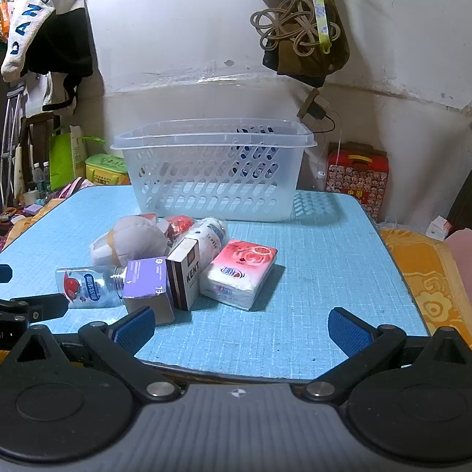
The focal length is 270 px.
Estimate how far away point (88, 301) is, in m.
0.23
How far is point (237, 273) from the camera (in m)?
0.25
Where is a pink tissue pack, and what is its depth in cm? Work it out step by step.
Location: (240, 272)
Edge pixels: (212, 261), (264, 282)
Span in pixels = sqrt((264 - 212)^2 + (282 - 261)^2) = 56 px
Physical span ≈ 5.4 cm
Depth = focal length * physical span / span in pixels = 270 * 5.4 / 56 = 26.0 cm
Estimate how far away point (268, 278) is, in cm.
28.9
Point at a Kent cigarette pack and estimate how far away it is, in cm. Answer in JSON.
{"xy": [185, 277], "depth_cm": 22.9}
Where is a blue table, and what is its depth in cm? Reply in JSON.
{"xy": [318, 263], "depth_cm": 31.0}
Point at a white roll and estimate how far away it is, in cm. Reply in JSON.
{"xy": [208, 230], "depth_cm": 29.1}
